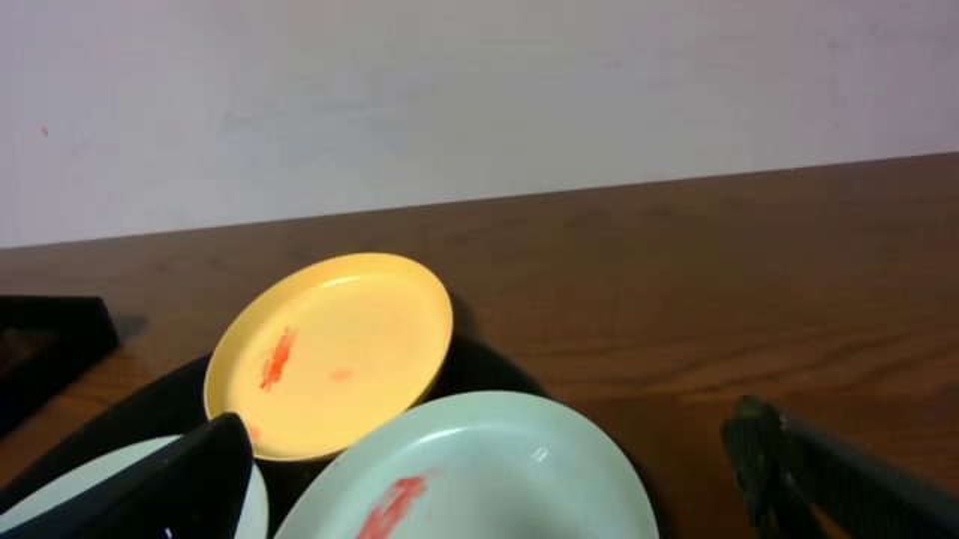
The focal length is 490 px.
Operator: How far in front of the end effector tip, along its axis, is the yellow plate @ (331,352) (centimetres)? No need to be exact.
Robot: 23
Operator: teleop check: sideways distance from claw to the yellow plate @ (331,352) (centimetres)? No need to be exact. Use signs: + is left.
Robot: 11
